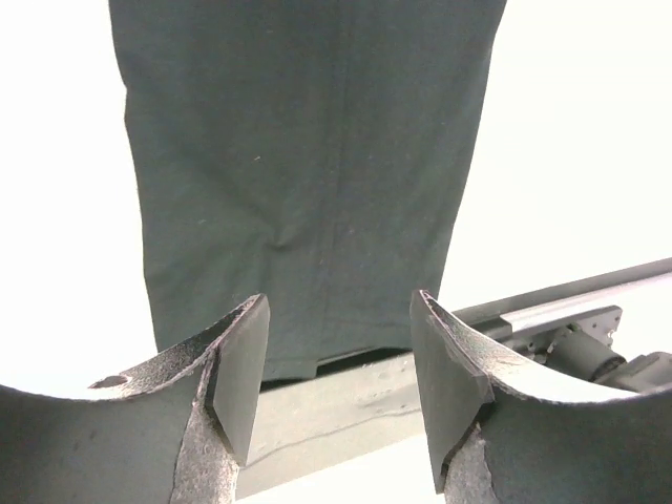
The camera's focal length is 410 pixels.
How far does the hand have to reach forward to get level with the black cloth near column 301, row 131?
16.0 centimeters

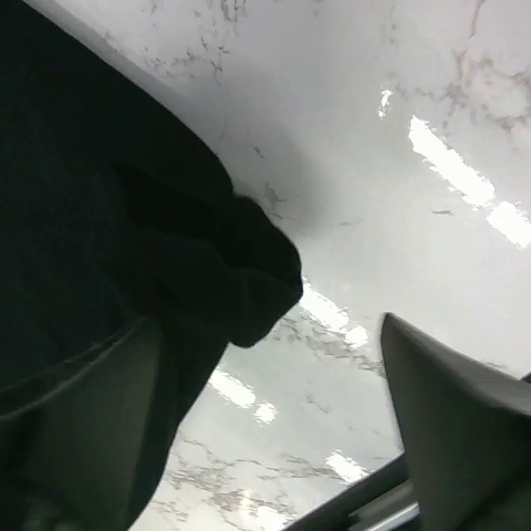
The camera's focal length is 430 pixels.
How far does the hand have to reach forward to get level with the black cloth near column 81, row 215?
8.4 centimeters

